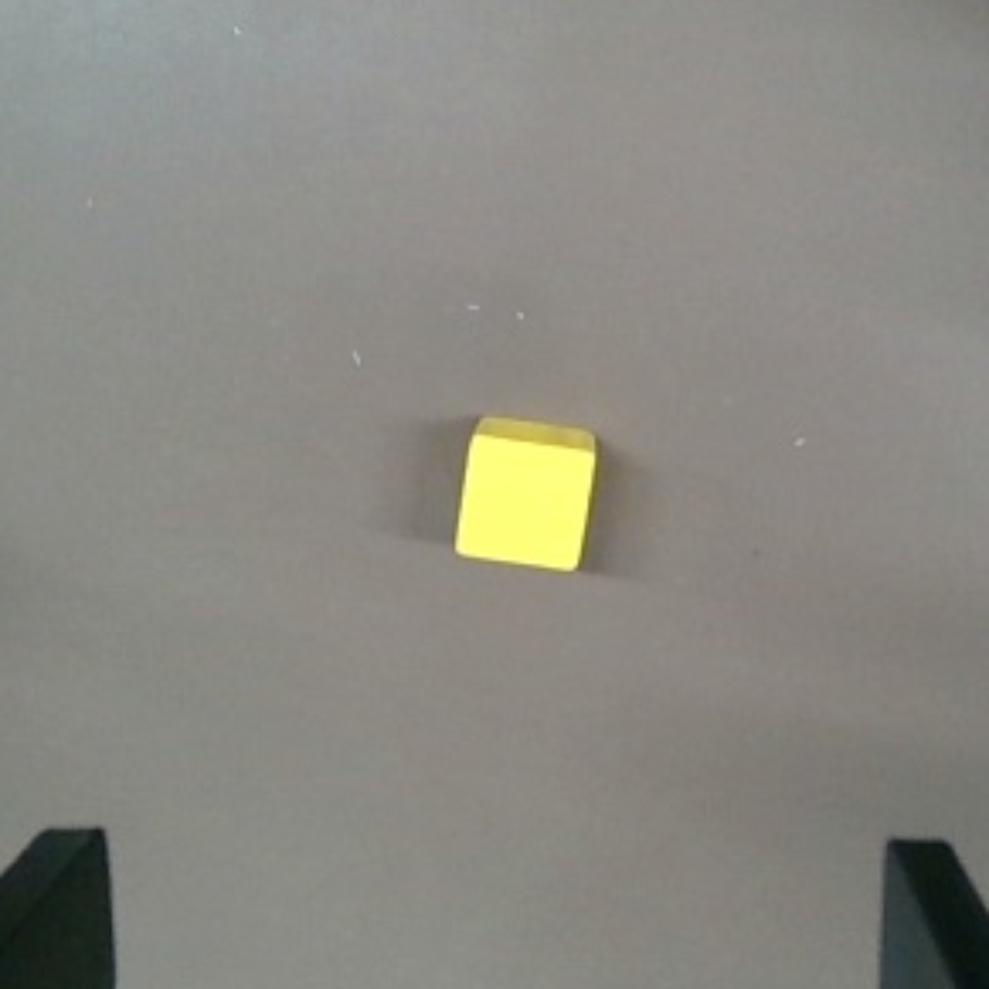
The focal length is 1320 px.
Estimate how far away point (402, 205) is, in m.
0.551
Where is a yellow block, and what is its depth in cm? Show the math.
Pixel: (531, 470)
Edge pixels: (517, 561), (537, 423)
Size in pixels = √((537 − 517)² + (561 − 423)²) = 139 px
Actual size ≈ 5.6 cm
Distance = focal length × actual size / size in pixels = 1320 × 5.6 / 139 = 53.2 cm
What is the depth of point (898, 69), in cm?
54.2
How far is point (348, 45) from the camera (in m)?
0.542
